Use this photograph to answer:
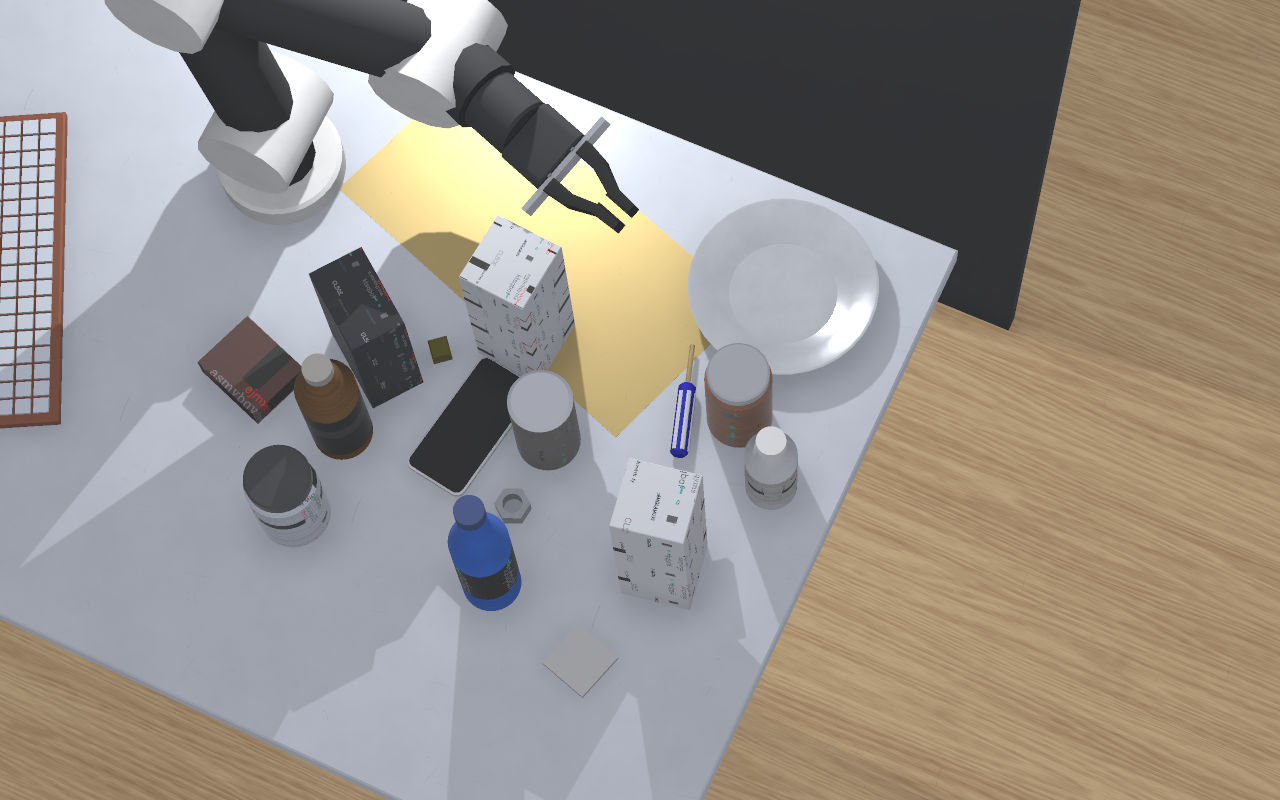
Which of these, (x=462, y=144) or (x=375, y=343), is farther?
(x=462, y=144)

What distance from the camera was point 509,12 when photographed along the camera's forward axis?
142.42 inches

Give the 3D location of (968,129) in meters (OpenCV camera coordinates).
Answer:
(0.391, -0.322, 3.332)

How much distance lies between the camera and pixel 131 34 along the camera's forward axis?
307.2cm

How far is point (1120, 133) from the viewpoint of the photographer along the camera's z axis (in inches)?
154.05

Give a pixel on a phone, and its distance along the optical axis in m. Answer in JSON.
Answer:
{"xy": [466, 429], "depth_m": 2.881}

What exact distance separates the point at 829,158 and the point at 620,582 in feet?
3.186

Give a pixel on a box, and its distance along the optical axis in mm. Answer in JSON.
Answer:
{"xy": [251, 369], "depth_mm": 2893}

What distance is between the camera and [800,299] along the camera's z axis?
2920 mm

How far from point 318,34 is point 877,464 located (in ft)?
4.303

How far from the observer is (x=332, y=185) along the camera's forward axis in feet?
9.723

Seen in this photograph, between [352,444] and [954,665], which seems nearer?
[352,444]

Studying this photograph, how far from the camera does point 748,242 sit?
115.79 inches

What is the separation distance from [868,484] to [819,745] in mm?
364

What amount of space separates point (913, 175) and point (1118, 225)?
475 mm

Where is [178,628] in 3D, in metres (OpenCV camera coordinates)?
(-0.467, 0.231, 2.827)

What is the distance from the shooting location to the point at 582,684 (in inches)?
109.54

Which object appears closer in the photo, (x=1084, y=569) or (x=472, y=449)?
(x=472, y=449)

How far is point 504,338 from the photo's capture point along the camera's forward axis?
9.276ft
